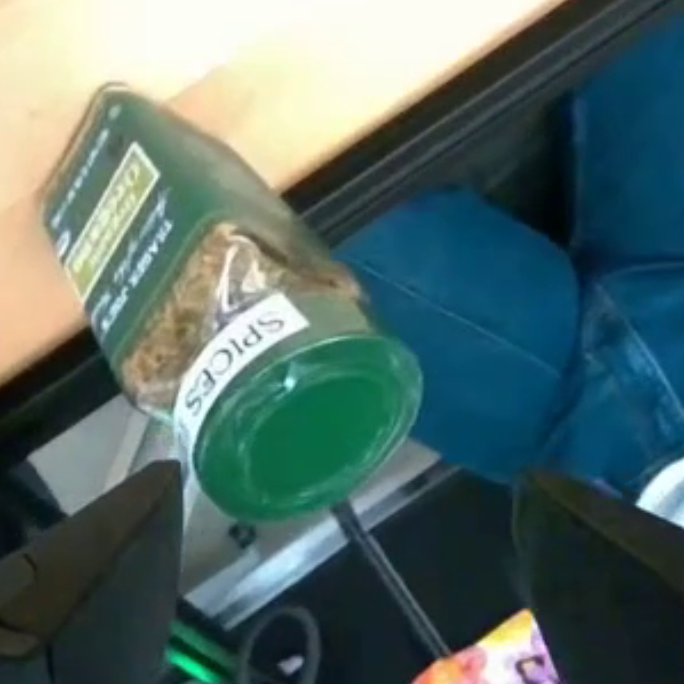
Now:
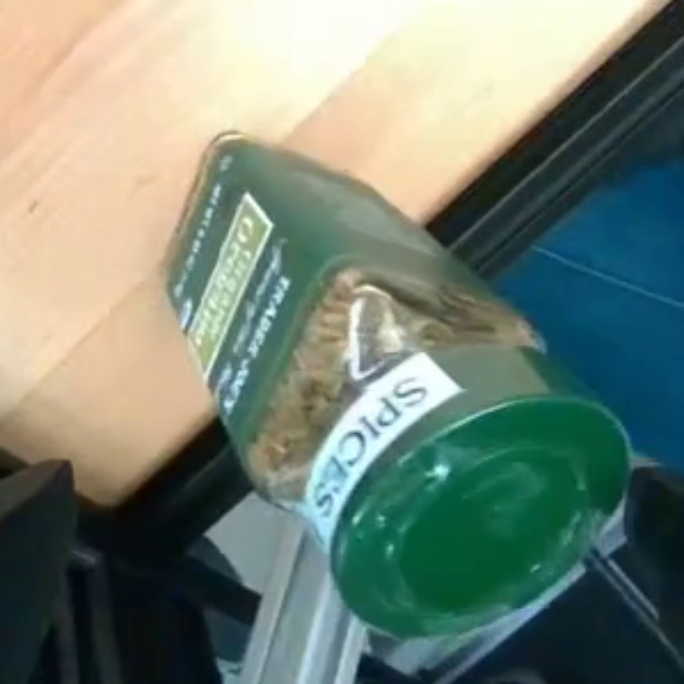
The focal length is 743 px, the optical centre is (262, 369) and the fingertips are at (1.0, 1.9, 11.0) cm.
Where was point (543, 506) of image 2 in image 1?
[358, 420]
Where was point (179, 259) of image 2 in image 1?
[59, 192]
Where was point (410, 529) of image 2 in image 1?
[261, 428]
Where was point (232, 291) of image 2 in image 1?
[114, 227]
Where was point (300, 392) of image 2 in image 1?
[175, 318]
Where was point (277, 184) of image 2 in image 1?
[162, 138]
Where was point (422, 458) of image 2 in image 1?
[276, 372]
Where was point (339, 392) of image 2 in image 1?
[209, 320]
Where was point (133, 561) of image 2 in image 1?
out of view
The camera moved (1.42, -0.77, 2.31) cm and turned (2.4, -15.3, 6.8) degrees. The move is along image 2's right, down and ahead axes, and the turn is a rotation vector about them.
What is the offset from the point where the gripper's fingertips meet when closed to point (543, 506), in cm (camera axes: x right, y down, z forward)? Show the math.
In image 1: (358, 420)
Lens distortion: small
Corrected for the turn = (358, 420) rotated by (-2.4, 15.3, -6.8) degrees = (581, 431)
Parallax in y = 431 - 506 = -75 px
Pixels from centre = 431 - 369 = 62 px
Depth = (focal length * move down - pixels from centre * move ahead) / parallax = (743 * (-0.77) - 62 * 2.31) / (-75) = (-572.11 - 143.22) / (-75) = -715.33 / (-75) = 9.5 cm
Right of the camera = (x - centre x) * depth / focal length = (543 - 262) * 9.5 / 743 = 3.6 cm
Down from the camera = (y - centre y) * depth / focal length = (506 - 369) * 9.5 / 743 = 1.8 cm
Offset = (right, down, depth) - fingertips = (3.6, 1.8, 9.5) - (1.0, 1.9, 11.0) = (2.6, -0.1, -1.5) cm
Between the fingers? maybe
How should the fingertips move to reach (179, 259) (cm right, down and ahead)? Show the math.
In image 1: (59, 192)
Lens distortion: small
Corrected for the turn = (59, 192) rotated by (-2.4, 15.3, -6.8) degrees = (246, 243)
Parallax in x = 246 - 179 = 67 px
Pixels from centre = 246 - 262 = -16 px
Depth = (focal length * move right - pixels from centre * move ahead) / parallax = (743 * 1.42 - (-16) * 2.31) / 67 = (1055.06 - (-36.96)) / 67 = 1092.02 / 67 = 16.3 cm
Right of the camera = (x - centre x) * depth / focal length = (179 - 262) * 16.3 / 743 = -1.8 cm
Down from the camera = (y - centre y) * depth / focal length = (259 - 369) * 16.3 / 743 = -2.4 cm
Offset = (right, down, depth) - fingertips = (-1.8, -2.4, 16.3) - (1.0, 1.9, 11.0) = (-2.8, -4.3, 5.3) cm
Between the fingers? no
